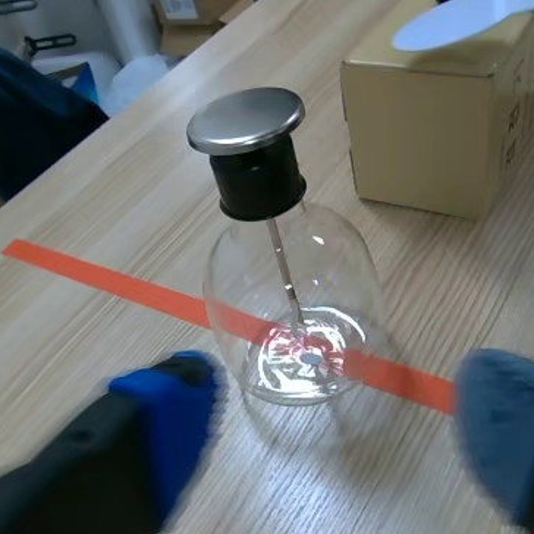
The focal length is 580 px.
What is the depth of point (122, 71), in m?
2.310
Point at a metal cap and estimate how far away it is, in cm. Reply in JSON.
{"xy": [245, 121], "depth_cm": 22.8}
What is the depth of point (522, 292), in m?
0.342
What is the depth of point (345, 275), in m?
0.280
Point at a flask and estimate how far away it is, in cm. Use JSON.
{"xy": [291, 278], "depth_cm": 27.1}
